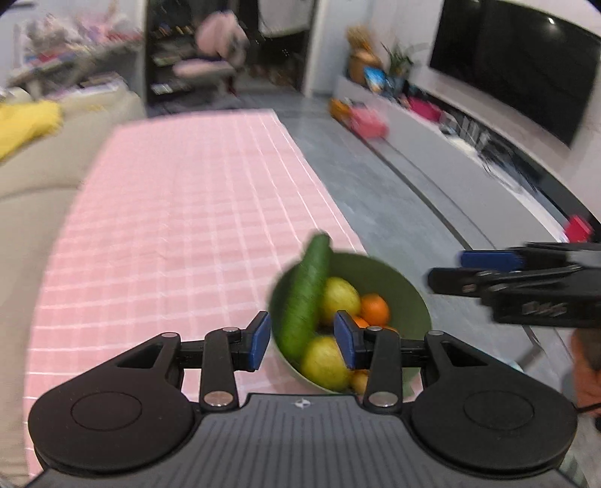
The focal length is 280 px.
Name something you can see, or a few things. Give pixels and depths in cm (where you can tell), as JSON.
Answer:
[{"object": "green bowl", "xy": [406, 296], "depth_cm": 34.1}, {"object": "low TV bench", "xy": [469, 158], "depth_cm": 129.9}, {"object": "black screen", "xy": [518, 63]}, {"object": "pink checked tablecloth", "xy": [180, 210], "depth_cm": 49.7}, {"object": "long cucumber", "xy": [306, 296], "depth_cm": 29.0}]

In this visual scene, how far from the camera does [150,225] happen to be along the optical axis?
45.7cm

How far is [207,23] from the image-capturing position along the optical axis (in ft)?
5.157

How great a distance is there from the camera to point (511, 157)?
1.228 meters

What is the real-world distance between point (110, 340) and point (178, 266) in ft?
0.517

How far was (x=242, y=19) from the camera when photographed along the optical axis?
235.3cm

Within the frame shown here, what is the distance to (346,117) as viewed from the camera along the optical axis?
2.111 metres

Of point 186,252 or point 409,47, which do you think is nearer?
point 186,252

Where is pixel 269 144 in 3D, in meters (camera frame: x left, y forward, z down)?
(0.096, 0.740, -0.302)

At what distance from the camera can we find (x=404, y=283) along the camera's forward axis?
34.3cm

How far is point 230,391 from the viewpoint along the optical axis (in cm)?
6.4

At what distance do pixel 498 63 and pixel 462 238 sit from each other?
1.066m

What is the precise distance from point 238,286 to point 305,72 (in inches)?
114.83

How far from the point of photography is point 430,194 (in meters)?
1.500

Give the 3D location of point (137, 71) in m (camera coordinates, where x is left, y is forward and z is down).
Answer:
(1.523, 1.833, -1.656)

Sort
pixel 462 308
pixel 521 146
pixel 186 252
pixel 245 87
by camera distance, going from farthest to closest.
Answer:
pixel 245 87
pixel 521 146
pixel 462 308
pixel 186 252

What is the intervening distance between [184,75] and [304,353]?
7.117 ft

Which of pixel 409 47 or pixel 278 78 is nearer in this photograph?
pixel 409 47
